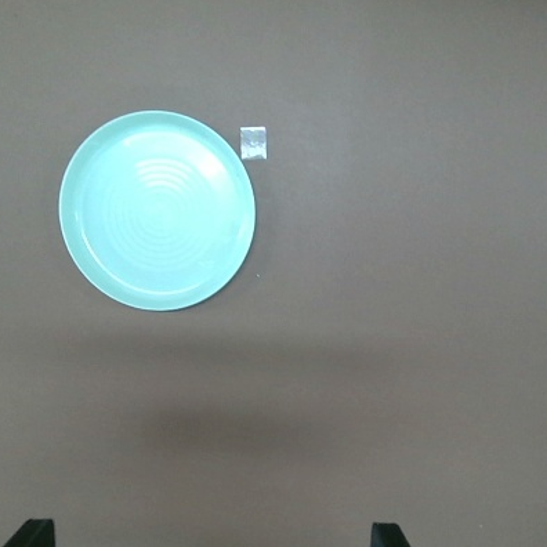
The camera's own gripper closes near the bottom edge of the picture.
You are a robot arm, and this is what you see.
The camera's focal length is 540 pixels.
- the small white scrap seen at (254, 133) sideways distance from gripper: 15 mm to the right
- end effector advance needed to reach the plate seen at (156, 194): 363 mm
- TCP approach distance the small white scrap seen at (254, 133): 360 mm
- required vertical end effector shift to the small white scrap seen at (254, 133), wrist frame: 219 mm up
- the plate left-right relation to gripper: left
